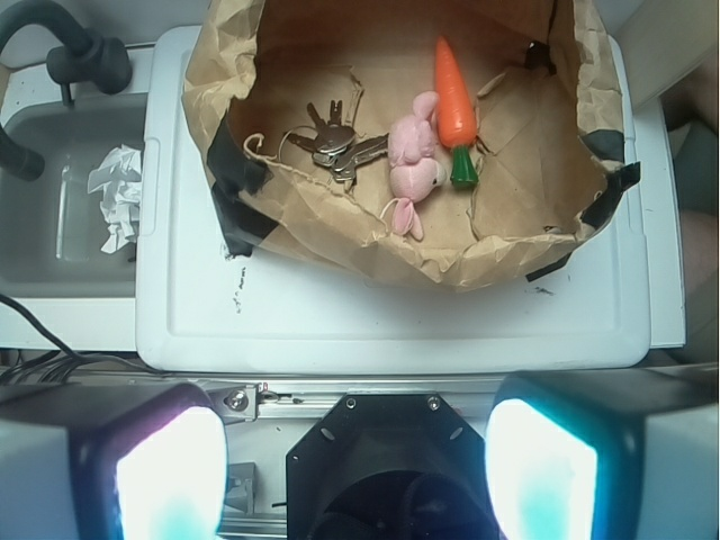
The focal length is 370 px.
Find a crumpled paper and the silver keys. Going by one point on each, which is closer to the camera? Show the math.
Crumpled paper: pixel (118, 197), depth ~ 32.4 cm
Silver keys: pixel (332, 140), depth ~ 29.4 cm
Compare the depths: 29.4 < 32.4
Answer: silver keys
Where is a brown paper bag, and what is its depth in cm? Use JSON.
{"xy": [450, 264], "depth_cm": 17.5}
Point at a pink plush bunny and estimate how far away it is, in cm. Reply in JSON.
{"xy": [413, 158], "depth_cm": 26.3}
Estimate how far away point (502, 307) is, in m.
0.29
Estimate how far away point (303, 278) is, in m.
0.29
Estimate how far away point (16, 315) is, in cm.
30.3
